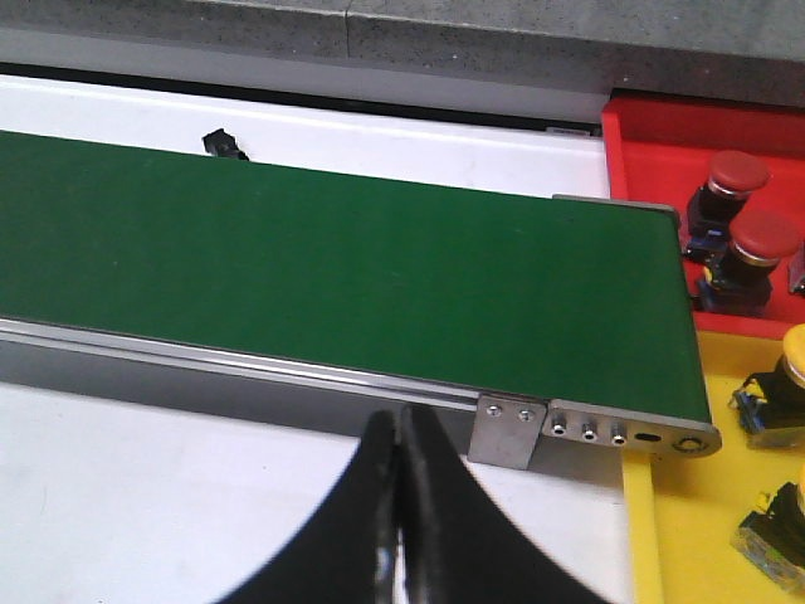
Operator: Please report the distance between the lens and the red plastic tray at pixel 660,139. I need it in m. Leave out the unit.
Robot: 0.541
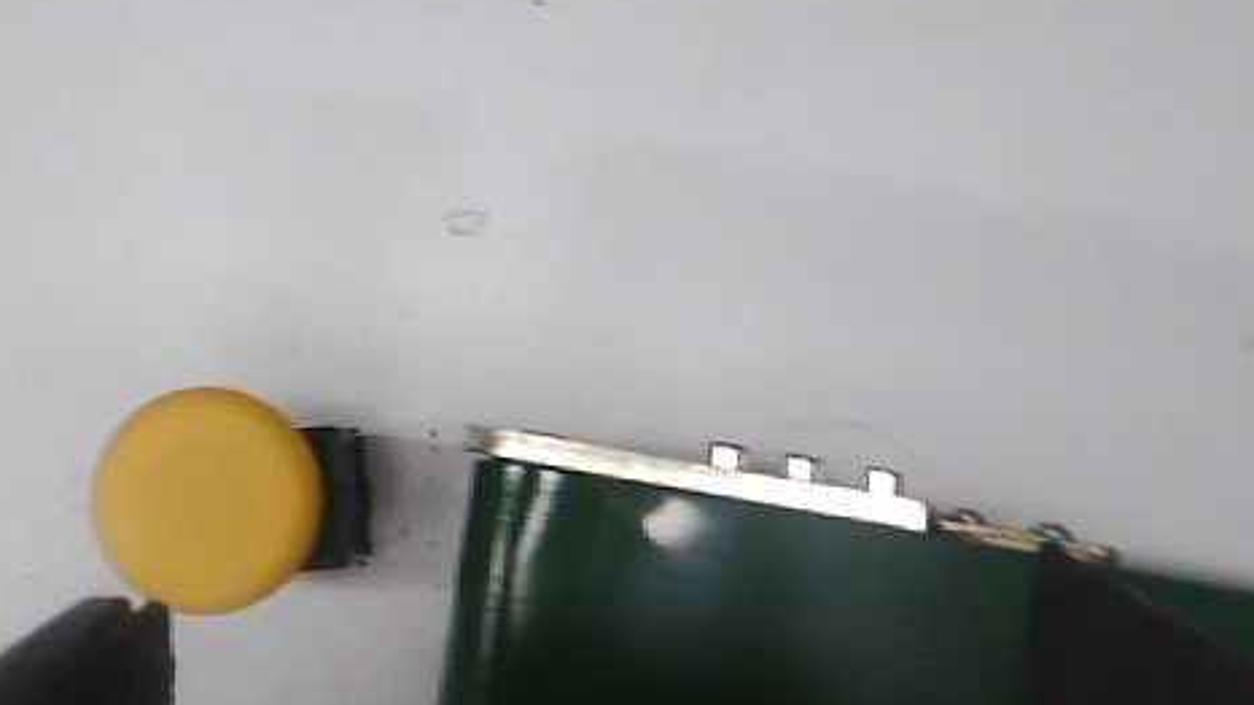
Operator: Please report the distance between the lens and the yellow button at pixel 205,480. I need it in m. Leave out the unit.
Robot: 0.223
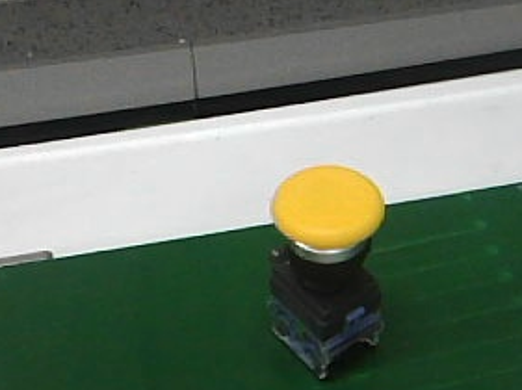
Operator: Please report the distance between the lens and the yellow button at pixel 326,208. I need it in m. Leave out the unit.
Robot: 0.299
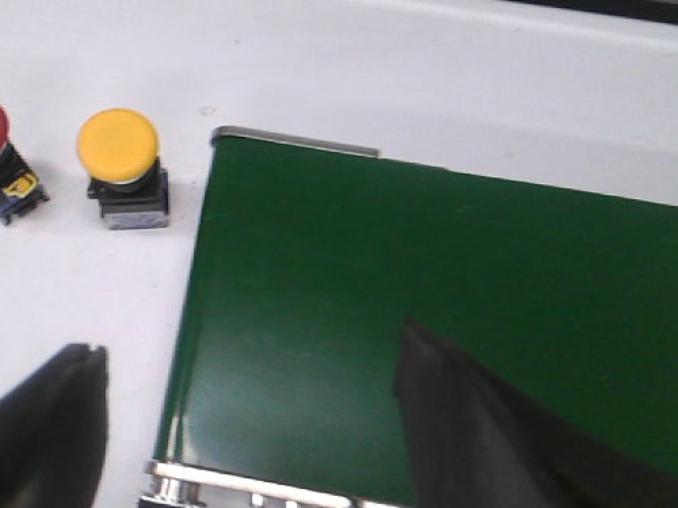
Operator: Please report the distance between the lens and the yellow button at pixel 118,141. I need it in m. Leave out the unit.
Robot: 0.311
